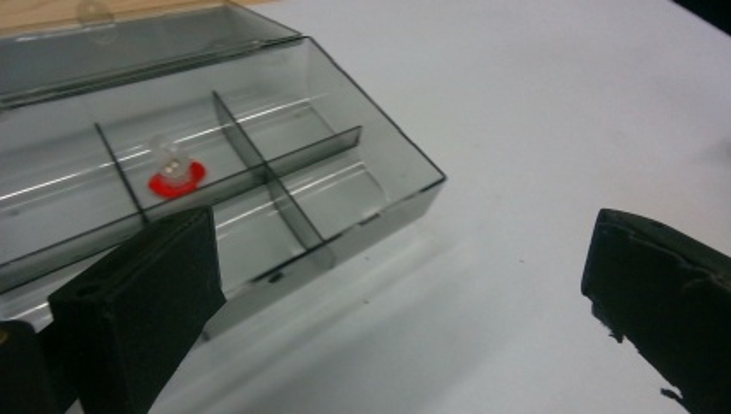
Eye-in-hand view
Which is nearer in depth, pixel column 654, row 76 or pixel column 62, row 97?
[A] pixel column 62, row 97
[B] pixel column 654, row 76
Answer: [A] pixel column 62, row 97
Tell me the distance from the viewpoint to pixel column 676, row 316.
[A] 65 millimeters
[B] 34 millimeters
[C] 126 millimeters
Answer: [A] 65 millimeters
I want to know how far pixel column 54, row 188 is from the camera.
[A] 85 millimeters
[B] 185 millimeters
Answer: [B] 185 millimeters
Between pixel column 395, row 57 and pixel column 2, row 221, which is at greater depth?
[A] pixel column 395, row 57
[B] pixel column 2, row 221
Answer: [A] pixel column 395, row 57
